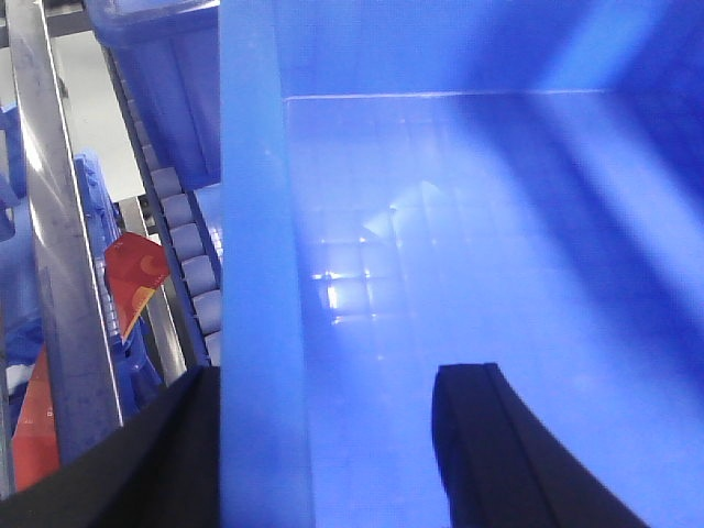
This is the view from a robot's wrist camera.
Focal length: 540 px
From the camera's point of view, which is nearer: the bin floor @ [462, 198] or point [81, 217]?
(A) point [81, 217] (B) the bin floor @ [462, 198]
B
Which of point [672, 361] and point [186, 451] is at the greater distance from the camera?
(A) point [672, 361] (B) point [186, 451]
A
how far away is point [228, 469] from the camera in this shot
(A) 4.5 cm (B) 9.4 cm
B
